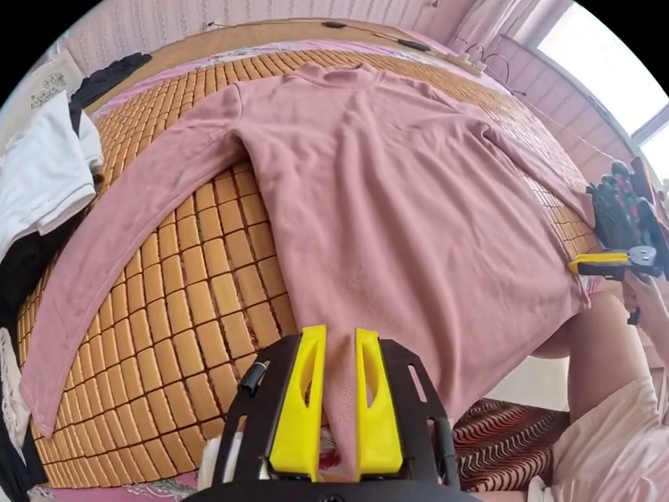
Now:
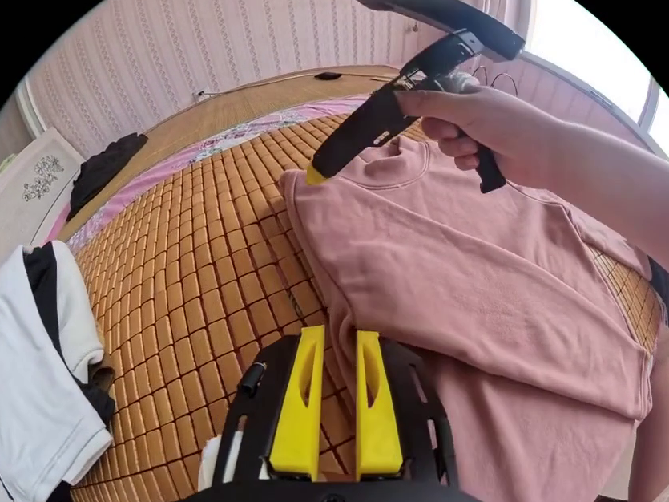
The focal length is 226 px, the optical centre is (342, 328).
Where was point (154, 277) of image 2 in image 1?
[154, 125]
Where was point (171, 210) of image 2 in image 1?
[175, 93]
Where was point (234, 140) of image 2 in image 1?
[235, 56]
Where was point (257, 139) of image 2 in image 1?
[255, 56]
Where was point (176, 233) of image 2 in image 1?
[178, 103]
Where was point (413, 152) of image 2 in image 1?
[373, 72]
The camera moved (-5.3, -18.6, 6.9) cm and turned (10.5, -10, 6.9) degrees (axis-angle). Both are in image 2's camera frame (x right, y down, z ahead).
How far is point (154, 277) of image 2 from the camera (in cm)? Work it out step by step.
Match in image 1: (154, 125)
Lens distortion: too large to triangulate
Depth by eye ≈ 23.9 cm
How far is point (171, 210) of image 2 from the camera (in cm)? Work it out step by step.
Match in image 1: (175, 93)
Lens distortion: too large to triangulate
Depth by eye ≈ 29.2 cm
